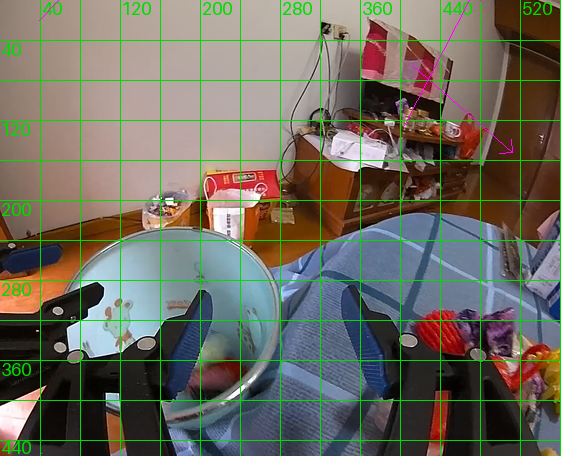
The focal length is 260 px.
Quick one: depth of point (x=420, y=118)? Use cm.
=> 124.9 cm
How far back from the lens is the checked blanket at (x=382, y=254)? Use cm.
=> 27.6 cm
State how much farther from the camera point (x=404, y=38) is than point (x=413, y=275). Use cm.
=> 83.7 cm
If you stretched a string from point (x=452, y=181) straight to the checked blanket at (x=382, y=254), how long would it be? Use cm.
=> 192.1 cm
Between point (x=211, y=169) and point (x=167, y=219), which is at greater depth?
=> point (x=211, y=169)
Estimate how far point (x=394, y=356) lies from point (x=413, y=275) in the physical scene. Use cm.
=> 21.1 cm
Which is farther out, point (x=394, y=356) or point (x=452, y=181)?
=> point (x=452, y=181)
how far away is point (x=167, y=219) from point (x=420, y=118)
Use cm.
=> 144.9 cm
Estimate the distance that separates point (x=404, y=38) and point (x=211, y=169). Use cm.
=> 139.2 cm
